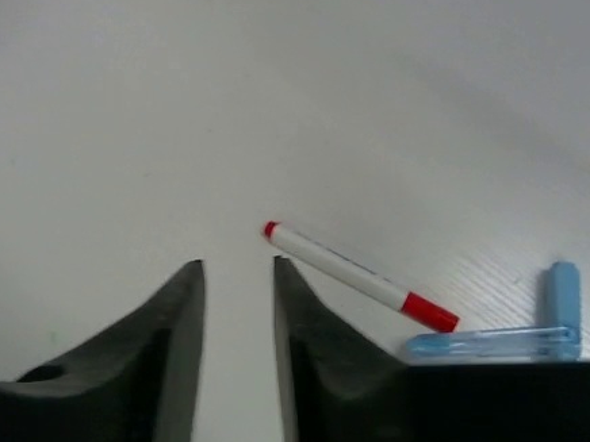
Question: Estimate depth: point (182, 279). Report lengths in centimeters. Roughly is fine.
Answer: 13 cm

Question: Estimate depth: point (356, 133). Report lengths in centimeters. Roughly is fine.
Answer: 35 cm

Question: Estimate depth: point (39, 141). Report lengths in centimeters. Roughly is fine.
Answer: 37 cm

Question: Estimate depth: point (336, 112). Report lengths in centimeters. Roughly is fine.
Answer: 36 cm

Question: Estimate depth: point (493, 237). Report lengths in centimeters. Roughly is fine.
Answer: 32 cm

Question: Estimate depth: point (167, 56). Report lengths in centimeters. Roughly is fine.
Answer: 39 cm

